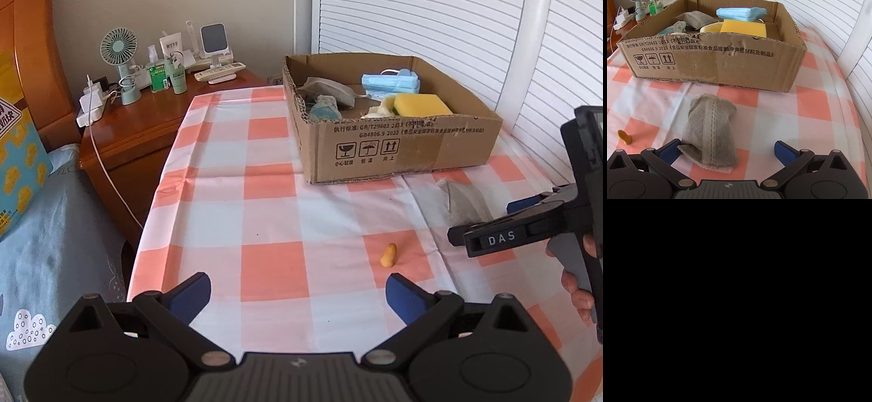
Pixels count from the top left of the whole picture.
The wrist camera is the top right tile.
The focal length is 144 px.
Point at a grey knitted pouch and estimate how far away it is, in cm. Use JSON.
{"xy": [710, 130], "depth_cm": 13.4}
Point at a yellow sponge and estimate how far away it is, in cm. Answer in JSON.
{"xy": [743, 28], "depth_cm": 19.7}
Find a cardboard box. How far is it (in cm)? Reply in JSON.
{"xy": [714, 64], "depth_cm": 16.6}
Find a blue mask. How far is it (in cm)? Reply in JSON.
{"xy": [741, 13], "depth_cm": 21.4}
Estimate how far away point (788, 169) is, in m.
0.067
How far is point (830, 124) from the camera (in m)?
0.163
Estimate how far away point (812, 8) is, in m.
0.327
